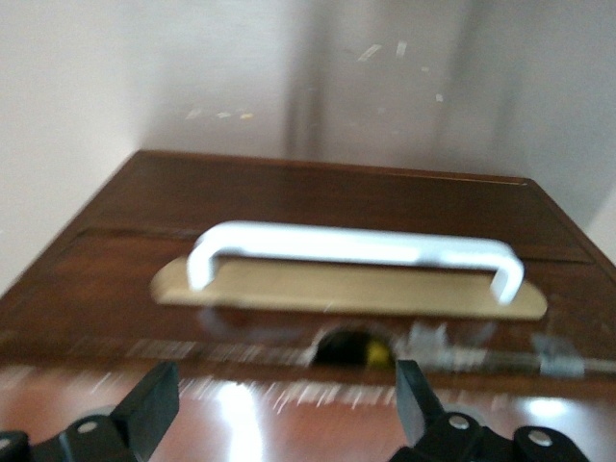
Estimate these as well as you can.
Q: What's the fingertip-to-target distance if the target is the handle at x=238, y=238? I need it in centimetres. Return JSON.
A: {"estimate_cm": 6.5}
